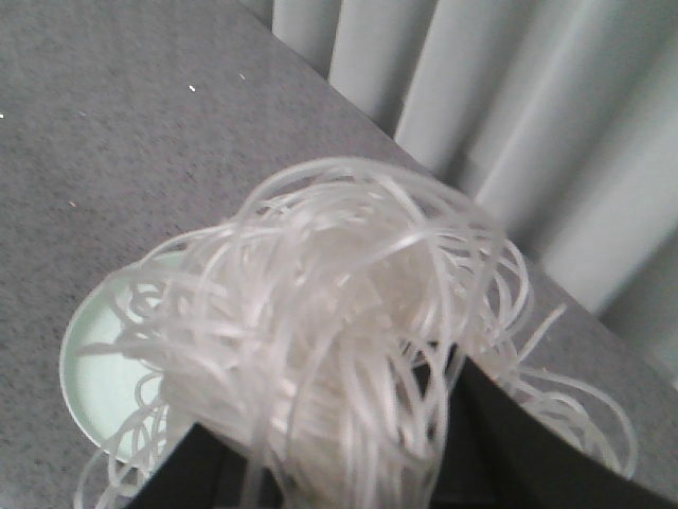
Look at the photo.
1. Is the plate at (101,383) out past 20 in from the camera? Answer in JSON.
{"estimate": false}
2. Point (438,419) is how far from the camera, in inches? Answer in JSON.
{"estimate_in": 3.6}
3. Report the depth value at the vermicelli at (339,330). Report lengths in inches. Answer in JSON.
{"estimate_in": 3.9}
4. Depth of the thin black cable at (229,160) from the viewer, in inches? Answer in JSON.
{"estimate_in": null}
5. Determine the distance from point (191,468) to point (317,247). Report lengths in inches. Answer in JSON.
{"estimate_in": 2.2}
